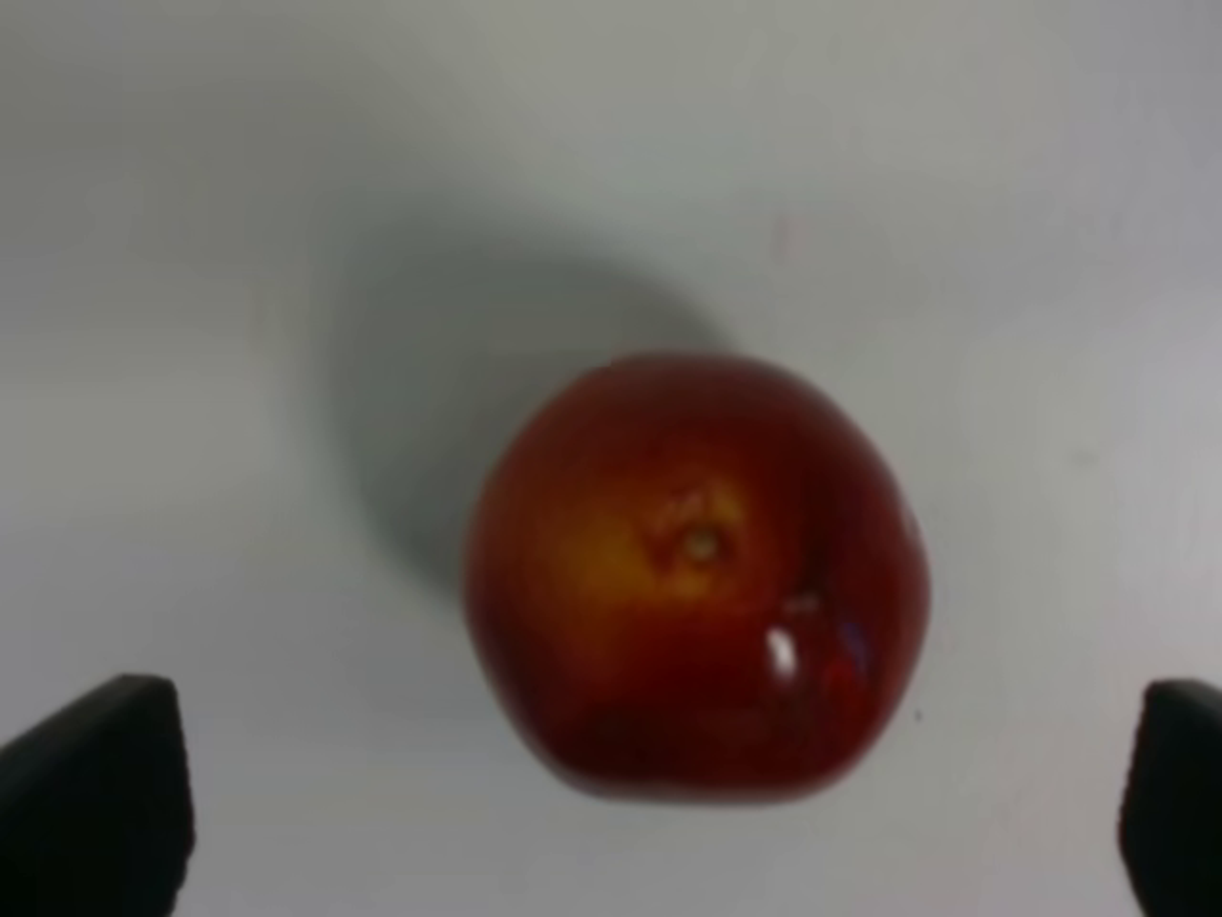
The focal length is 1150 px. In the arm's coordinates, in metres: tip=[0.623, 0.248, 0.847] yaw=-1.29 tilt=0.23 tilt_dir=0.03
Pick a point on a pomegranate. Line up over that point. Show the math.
Pomegranate: pixel (697, 574)
Going straight down, the gripper lands at: (635, 664)
Offset right in the picture ≈ 0.009 m
Offset up in the picture ≈ 0.012 m
Picture right, in the arm's axes = (cos(yaw), sin(yaw)) = (cos(-1.29), sin(-1.29)) = (0.277, -0.961)
Picture up, in the arm's axes = (-sin(yaw), cos(yaw)) = (0.961, 0.277)
Move = offset right × picture right + offset up × picture up = 0.009 × (0.277, -0.961) + 0.012 × (0.961, 0.277) = (0.014, -0.005) m
Goal = tip + move = (0.623, 0.248) + (0.014, -0.005) = (0.637, 0.243) m
Length of the move = √(0.014² + (-0.005)²) = 0.015 m
Lined up to begin with (within 0.02 m)? 0.015 < 0.02, so yes
